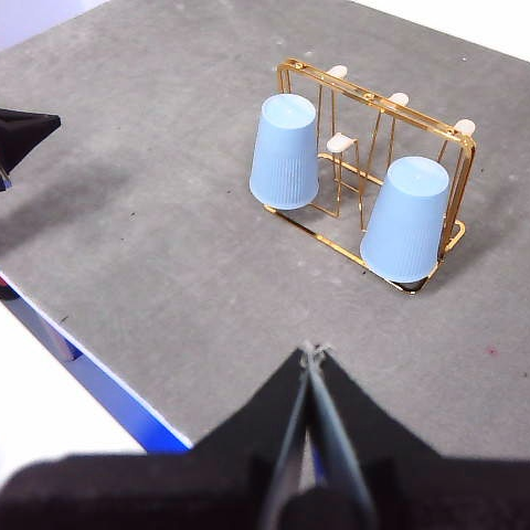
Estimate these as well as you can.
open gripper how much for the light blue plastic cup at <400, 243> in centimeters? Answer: 6.8 centimetres
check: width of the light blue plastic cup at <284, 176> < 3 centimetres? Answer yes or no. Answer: no
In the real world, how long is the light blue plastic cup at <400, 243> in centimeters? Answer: 12.6 centimetres
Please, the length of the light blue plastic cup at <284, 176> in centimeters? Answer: 11.8 centimetres
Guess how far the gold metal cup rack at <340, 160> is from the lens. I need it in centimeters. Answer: 56.5 centimetres
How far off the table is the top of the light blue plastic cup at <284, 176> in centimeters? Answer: 15.4 centimetres
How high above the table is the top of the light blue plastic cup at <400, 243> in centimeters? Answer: 14.4 centimetres
